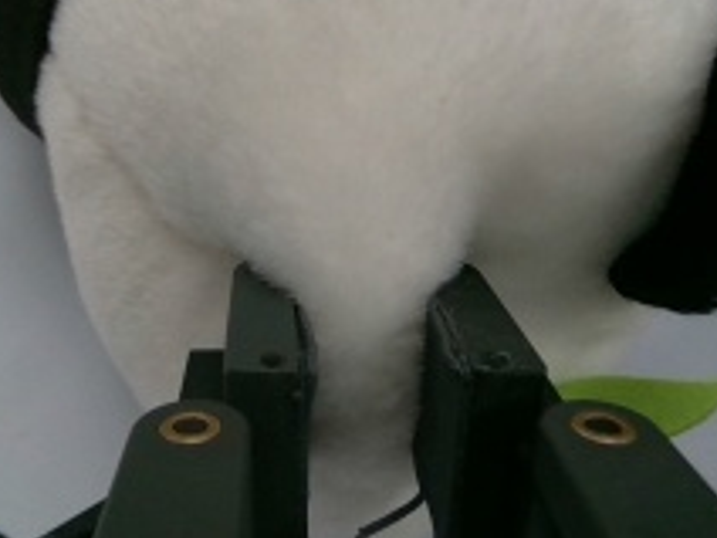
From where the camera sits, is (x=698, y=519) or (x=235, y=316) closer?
(x=698, y=519)

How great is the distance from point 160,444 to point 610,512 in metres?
0.04

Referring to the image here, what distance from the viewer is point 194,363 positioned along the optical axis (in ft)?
0.29

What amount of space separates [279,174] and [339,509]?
0.06 m

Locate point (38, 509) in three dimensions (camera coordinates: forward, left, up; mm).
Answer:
(155, 71, -53)

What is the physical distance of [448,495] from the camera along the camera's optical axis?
0.08 metres

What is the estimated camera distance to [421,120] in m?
0.11

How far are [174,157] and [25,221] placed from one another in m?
0.13

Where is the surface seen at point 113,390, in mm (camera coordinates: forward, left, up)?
(178, 61, -30)

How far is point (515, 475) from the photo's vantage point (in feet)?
0.27

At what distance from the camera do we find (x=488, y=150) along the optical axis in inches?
4.32

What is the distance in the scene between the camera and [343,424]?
10.4 centimetres

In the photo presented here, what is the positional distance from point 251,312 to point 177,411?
19mm

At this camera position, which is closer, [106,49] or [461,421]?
[461,421]

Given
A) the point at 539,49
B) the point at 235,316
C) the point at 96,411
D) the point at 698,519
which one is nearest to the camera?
the point at 698,519

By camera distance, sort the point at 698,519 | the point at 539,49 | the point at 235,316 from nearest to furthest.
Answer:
the point at 698,519 < the point at 235,316 < the point at 539,49

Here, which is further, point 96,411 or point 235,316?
point 96,411

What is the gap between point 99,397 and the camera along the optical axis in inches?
6.92

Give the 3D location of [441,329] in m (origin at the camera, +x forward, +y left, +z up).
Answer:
(0.088, -0.010, -0.007)

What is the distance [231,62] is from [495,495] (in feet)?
0.23

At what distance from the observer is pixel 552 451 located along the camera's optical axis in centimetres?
7.1

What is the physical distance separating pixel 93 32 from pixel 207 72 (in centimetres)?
1.8

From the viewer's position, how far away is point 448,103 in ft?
0.38
